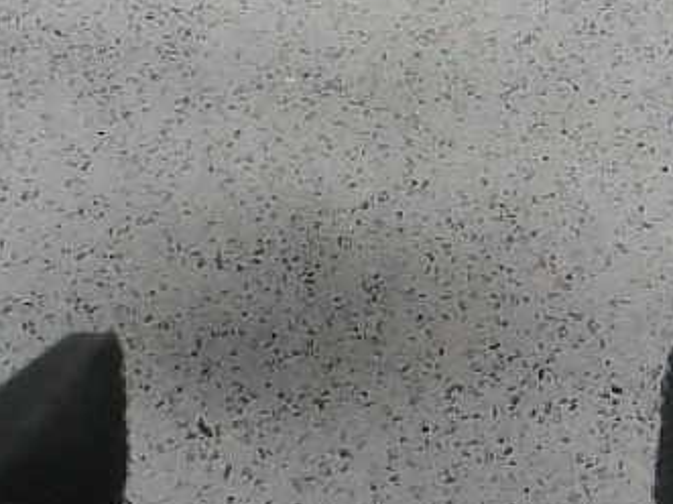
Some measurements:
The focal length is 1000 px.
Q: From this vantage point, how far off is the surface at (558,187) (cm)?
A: Around 31.9cm.
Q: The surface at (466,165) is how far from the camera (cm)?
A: Around 32.3cm.
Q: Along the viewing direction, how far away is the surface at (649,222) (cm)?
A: Around 31.3cm.
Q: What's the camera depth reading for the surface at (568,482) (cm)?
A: Around 28.4cm.
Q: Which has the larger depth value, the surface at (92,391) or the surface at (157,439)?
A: The surface at (157,439).
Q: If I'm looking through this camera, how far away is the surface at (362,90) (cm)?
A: Around 33.5cm.
